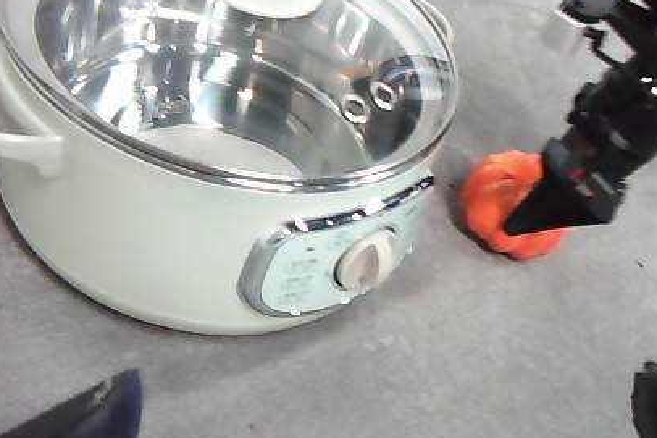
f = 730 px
Q1. If this image were shown on a transparent display and viewed from its back, is the orange pumpkin to the right or left of the lid?
A1. Left

Q2. Suppose the knob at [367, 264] is pushed on its right side, camera view. Does it slide toward the lid?
A2. Yes

Q3. If a tool sweeps the knob leftward in the camera image, does the knob get closer to the orange pumpkin?
A3. No

